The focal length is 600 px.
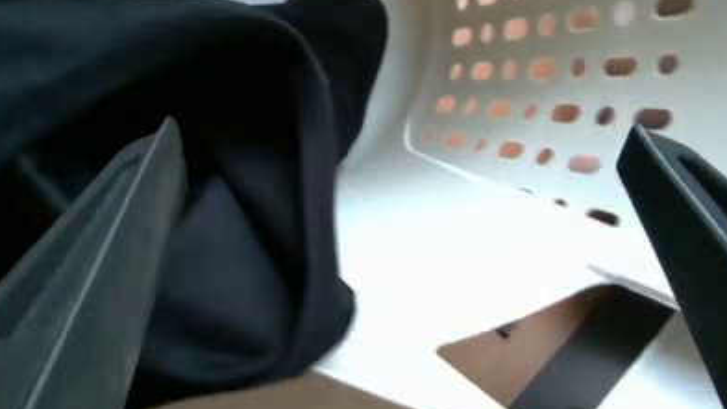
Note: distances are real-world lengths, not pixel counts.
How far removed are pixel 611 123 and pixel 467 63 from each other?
171 mm

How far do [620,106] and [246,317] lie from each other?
28.6 centimetres

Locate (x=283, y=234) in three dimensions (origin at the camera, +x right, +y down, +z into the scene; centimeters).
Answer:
(-2.8, 1.0, 21.2)

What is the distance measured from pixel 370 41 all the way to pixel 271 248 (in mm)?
381

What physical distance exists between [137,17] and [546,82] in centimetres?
33.0

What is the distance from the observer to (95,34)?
18.1cm

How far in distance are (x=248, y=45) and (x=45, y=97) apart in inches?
2.57

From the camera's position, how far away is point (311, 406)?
57.5 centimetres

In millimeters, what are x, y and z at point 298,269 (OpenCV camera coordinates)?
(-23, 23, 214)

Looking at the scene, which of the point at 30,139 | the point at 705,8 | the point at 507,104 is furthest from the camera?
the point at 507,104

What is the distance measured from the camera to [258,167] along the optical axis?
0.214 m

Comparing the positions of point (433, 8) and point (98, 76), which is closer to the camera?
point (98, 76)

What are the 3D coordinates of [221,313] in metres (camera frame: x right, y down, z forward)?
(-0.047, 0.036, 0.198)

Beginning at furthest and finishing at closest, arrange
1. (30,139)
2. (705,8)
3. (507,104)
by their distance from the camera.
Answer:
(507,104) → (705,8) → (30,139)

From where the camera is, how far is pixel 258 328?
20.2 cm

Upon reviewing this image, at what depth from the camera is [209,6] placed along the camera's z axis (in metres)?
0.192

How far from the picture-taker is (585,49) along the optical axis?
0.409 m

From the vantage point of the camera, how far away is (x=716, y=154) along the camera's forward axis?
1.021 ft

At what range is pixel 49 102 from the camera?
17.6cm

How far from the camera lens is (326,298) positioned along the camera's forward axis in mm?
211

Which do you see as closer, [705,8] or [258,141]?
[258,141]

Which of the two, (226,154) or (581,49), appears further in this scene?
(581,49)

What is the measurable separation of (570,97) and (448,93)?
140mm
